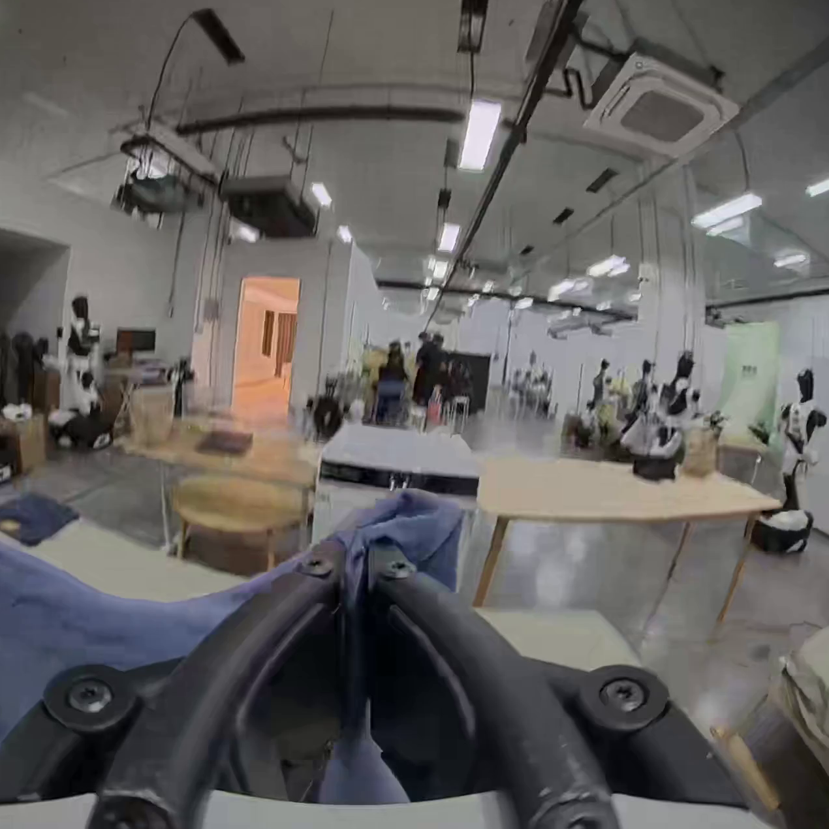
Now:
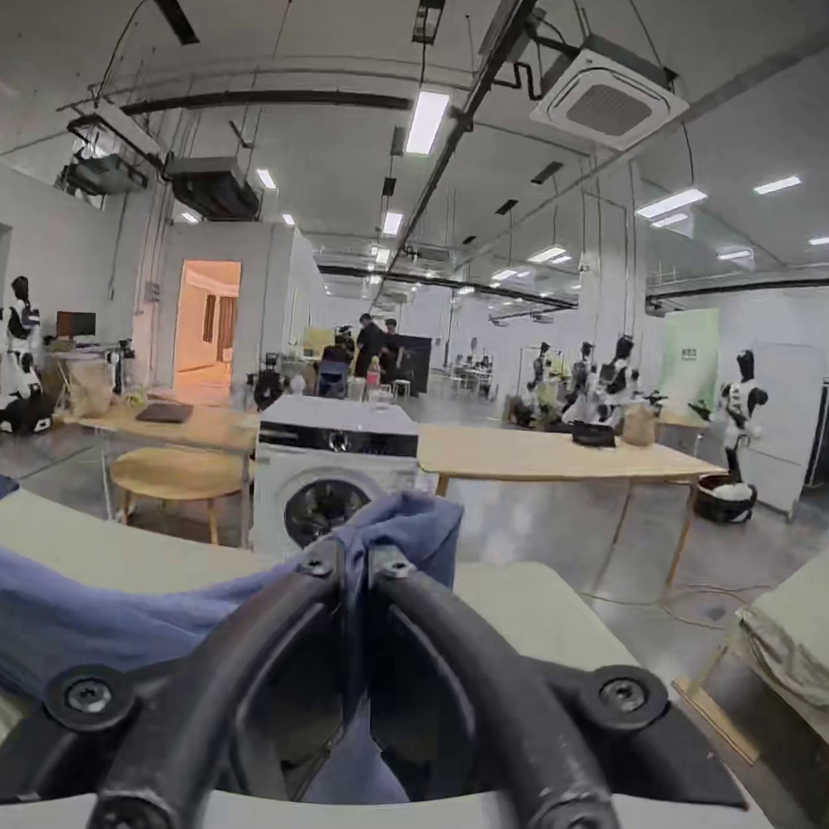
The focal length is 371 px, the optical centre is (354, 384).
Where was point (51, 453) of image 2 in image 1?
[111, 468]
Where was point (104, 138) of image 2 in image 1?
[158, 158]
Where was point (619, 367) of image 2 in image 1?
[680, 387]
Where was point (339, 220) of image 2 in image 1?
[396, 234]
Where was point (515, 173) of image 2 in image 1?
[570, 181]
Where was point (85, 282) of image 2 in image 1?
[144, 300]
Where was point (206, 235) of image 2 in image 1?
[264, 253]
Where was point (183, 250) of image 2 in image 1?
[241, 267]
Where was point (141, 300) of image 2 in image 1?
[201, 317]
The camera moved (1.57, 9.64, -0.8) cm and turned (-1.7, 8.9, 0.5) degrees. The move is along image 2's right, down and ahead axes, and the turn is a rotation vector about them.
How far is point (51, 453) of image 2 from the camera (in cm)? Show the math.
Same point in image 1: (111, 468)
Lens distortion: too large to triangulate
Estimated depth ≈ 248.0 cm
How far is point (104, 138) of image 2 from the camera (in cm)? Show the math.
Same point in image 1: (158, 158)
Lens distortion: too large to triangulate
Estimated depth ≈ 380.7 cm
